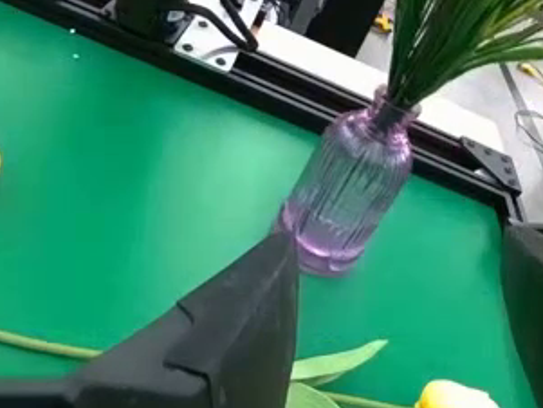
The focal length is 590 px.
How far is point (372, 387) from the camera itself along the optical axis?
343 millimetres

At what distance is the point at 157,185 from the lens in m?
0.407

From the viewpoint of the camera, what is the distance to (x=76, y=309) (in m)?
0.316

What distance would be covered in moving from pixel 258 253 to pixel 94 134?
0.353m

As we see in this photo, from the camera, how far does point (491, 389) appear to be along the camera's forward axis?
1.230 feet

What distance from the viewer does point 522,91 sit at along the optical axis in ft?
11.160

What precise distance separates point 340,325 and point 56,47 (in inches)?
12.52

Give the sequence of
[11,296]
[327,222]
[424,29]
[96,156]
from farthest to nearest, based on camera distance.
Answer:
[96,156], [327,222], [11,296], [424,29]

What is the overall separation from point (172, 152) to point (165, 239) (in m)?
0.089

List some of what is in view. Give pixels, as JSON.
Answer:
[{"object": "ribbed purple glass vase", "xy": [349, 192]}]

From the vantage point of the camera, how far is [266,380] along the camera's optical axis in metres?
0.082

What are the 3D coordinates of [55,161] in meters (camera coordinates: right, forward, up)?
(-0.138, 0.390, 0.028)

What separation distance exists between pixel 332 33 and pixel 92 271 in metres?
1.905

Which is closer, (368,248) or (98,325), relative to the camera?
(98,325)

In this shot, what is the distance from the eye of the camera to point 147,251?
361mm

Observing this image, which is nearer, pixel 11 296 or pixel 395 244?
pixel 11 296

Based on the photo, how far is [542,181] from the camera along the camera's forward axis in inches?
102.13

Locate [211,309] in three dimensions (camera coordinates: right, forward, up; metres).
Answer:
(-0.007, 0.075, -0.013)
